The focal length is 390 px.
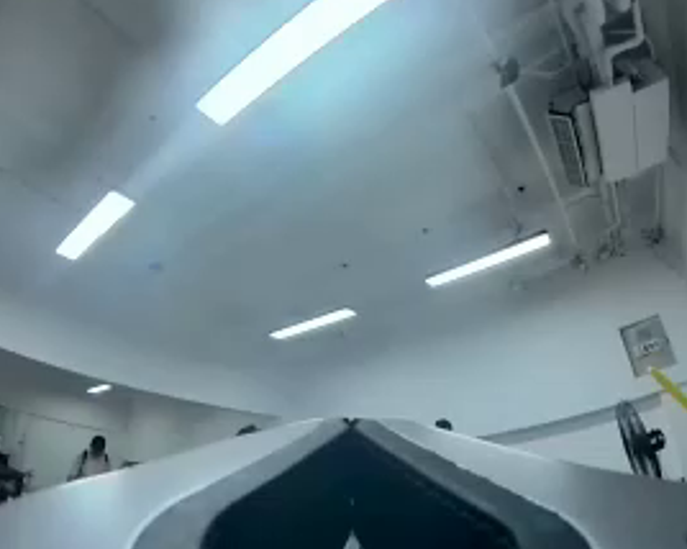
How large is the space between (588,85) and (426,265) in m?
2.905

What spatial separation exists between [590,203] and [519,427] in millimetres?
2646

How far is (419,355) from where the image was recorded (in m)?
5.232

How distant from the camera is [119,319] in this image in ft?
14.833

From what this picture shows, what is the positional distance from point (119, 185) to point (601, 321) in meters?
5.373

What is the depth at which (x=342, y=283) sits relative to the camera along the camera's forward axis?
4.992 meters

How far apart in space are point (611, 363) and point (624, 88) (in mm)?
3149

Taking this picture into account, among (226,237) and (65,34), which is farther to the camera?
(226,237)

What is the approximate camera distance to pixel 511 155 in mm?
3164

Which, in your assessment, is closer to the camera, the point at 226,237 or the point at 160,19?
the point at 160,19

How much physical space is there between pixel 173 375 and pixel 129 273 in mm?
1470

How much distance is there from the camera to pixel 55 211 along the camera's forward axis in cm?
365.1

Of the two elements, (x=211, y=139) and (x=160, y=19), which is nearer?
(x=160, y=19)

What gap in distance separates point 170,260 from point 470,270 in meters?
3.395

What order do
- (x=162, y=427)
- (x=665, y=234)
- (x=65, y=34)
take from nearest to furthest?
(x=65, y=34) < (x=665, y=234) < (x=162, y=427)

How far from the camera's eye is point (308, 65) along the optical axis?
250.4 centimetres

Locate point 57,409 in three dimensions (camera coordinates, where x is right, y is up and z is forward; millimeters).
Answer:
(-5690, -2816, 6705)

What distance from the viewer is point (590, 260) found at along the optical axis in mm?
4098

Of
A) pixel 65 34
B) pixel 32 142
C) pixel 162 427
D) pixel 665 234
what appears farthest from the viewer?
pixel 162 427

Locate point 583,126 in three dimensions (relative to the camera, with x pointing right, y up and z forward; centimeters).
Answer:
(159.2, 95.0, 217.2)

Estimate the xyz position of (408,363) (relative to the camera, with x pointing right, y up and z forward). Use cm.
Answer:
(89.5, -123.7, 528.9)

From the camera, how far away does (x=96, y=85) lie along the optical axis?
2.530 metres

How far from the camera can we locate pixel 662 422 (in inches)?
130.68
